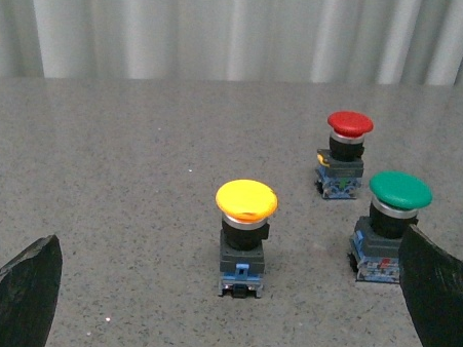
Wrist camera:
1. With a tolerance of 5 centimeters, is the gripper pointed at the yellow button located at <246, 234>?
No.
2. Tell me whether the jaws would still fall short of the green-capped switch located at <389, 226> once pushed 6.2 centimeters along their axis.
Yes.
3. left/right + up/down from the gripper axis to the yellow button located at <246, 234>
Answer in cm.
Right 3.0 centimeters, then down 10.1 centimeters.
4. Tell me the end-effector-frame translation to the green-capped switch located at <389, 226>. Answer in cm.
Right 12.7 centimeters, then down 10.5 centimeters, then forward 13.5 centimeters.
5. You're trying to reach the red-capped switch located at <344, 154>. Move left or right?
Right.
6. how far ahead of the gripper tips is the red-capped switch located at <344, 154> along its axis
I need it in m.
0.238 meters.
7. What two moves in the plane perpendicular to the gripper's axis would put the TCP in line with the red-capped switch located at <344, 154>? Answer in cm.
Right 13.2 centimeters, then down 10.8 centimeters.
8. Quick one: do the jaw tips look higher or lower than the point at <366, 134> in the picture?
Lower.
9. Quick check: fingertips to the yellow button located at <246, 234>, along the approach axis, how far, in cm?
12.3 centimeters.
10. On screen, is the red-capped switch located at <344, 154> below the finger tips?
No.
